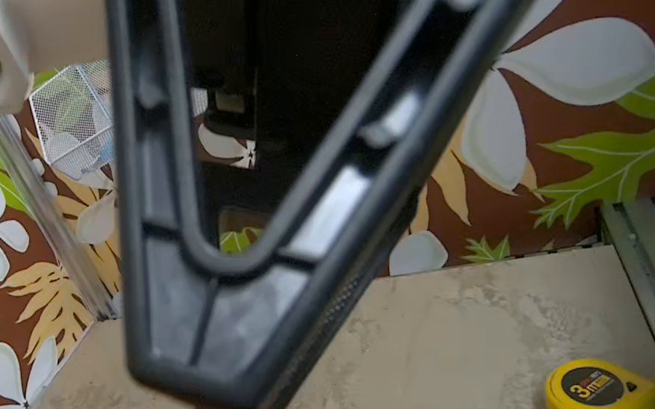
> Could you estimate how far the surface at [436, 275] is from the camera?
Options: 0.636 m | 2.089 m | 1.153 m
0.636 m
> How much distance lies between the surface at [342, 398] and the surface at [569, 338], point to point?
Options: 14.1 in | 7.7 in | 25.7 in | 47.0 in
7.7 in
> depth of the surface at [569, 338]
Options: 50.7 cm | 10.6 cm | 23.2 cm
50.7 cm
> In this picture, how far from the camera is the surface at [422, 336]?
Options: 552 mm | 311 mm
552 mm
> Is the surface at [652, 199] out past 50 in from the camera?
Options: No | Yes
No
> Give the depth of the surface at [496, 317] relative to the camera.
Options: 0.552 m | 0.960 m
0.552 m
